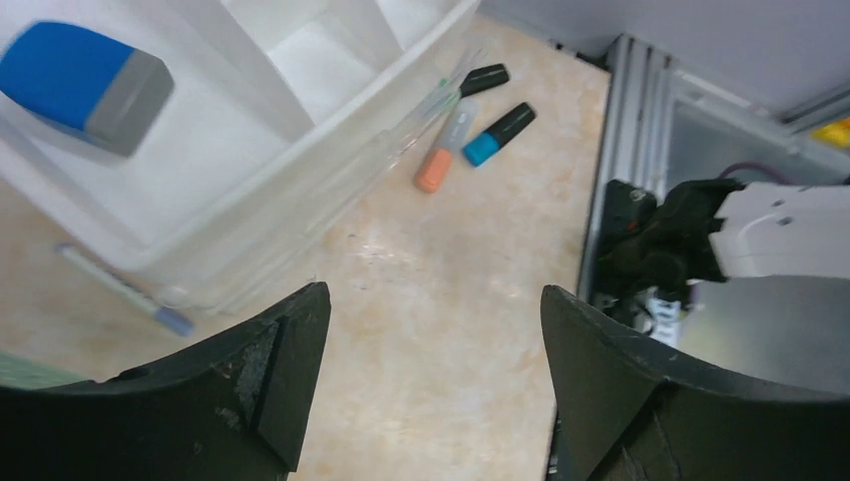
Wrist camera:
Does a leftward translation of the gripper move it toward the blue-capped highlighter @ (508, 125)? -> no
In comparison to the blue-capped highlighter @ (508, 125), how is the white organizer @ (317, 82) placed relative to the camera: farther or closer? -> closer
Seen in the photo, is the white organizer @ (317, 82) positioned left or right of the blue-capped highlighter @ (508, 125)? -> left
